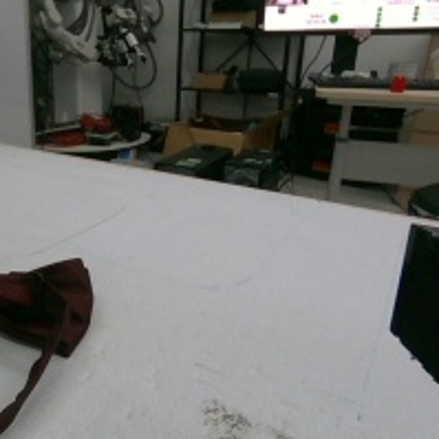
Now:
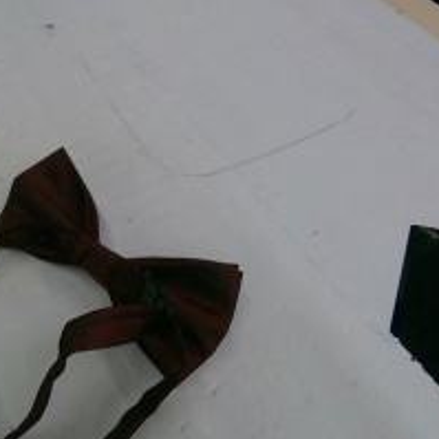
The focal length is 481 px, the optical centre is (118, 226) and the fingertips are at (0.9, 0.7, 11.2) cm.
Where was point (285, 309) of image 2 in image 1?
[132, 296]
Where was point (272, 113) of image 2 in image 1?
[69, 218]
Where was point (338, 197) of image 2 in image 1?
[137, 241]
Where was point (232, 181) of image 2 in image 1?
[58, 250]
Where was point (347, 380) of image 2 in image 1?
[196, 313]
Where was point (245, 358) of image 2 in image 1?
[117, 326]
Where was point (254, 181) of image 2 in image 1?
[74, 247]
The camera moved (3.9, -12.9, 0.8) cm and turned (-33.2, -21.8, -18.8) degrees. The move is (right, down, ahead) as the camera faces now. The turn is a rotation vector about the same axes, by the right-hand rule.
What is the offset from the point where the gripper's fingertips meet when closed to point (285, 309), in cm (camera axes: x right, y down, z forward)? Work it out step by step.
Match in image 1: (132, 296)
Lens distortion: small
With the camera's turn undone = (132, 296) rotated by (33.2, 21.8, 18.8) degrees = (363, 34)
Disparity in y = 34 - 309 = -275 px
Pixels from centre = 34 - 226 = -192 px
Depth = (focal length * move down - pixels from centre * move ahead) / disparity = (481 * (-12.9) - (-192) * 0.8) / (-275) = (-6204.9 - (-153.6)) / (-275) = -6051.3 / (-275) = 22.0 cm
Right of the camera = (x - centre x) * depth / focal length = (285 - 118) * 22.0 / 481 = 7.6 cm
Down from the camera = (y - centre y) * depth / focal length = (309 - 226) * 22.0 / 481 = 3.8 cm
From the fingertips = (right, down, depth) - fingertips = (7.6, 3.8, 22.0) - (0.9, 0.7, 11.2) = (6.7, 3.1, 10.8) cm
Between the fingers? no
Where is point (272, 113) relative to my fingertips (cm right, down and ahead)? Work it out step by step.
Match in image 1: (69, 218)
Lens distortion: small
With the camera's turn undone = (69, 218) rotated by (33.2, 21.8, 18.8) degrees = (331, -91)
Disparity in y = -91 - 113 = -204 px
Pixels from centre = -91 - 226 = -317 px
Depth = (focal length * move down - pixels from centre * move ahead) / disparity = (481 * (-12.9) - (-317) * 0.8) / (-204) = (-6204.9 - (-253.6)) / (-204) = -5951.3 / (-204) = 29.2 cm
Right of the camera = (x - centre x) * depth / focal length = (272 - 118) * 29.2 / 481 = 9.3 cm
Down from the camera = (y - centre y) * depth / focal length = (113 - 226) * 29.2 / 481 = -6.9 cm
From the fingertips = (right, down, depth) - fingertips = (9.3, -6.9, 29.2) - (0.9, 0.7, 11.2) = (8.4, -7.6, 18.0) cm
Between the fingers? no
